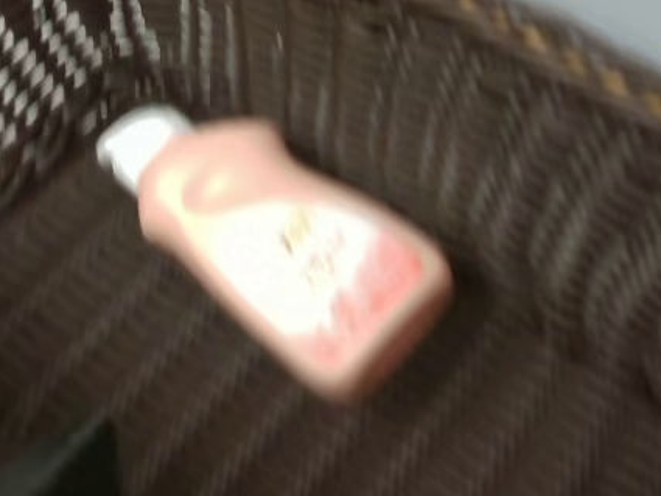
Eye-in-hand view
Quick check: how far is point <50, 16> from point <137, 387>, in inches? No need to be exact. Answer in JSON. -> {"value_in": 6}
Estimate how far from the lens point <58, 216> is. (in inches) No need to be exact. Answer in JSON. -> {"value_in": 17}
the depth at point <50, 16>, in inches? No need to be exact. Answer in JSON. -> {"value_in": 16}
i need the depth for point <137, 409>
(in inches) No need to be exact. Answer in JSON. -> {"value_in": 15}
depth from camera for point <356, 24>
(in inches) No need to be exact. Answer in JSON. -> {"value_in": 14}
Depth estimate for point <137, 387>, please. (in inches) No need to be exact. Answer in JSON. -> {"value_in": 15}
How far does point <266, 471> lie from the point of view of this shot, in inches? No need to be exact. Answer in JSON. -> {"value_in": 14}
